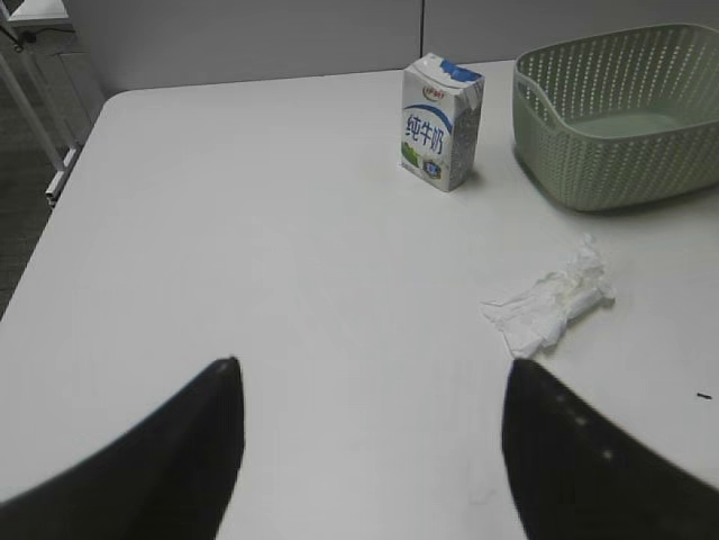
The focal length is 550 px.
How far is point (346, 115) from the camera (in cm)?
60.2
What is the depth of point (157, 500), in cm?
7.6
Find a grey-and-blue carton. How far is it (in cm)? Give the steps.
Location: (443, 125)
Opposite edges: (432, 184), (445, 60)
Size in pixels = √((445 - 432)² + (184 - 60)²) = 125 px
Real size ≈ 10.7 cm
Depth = focal length × real size / size in pixels = 550 × 10.7 / 125 = 47.1 cm
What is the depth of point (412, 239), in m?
0.465
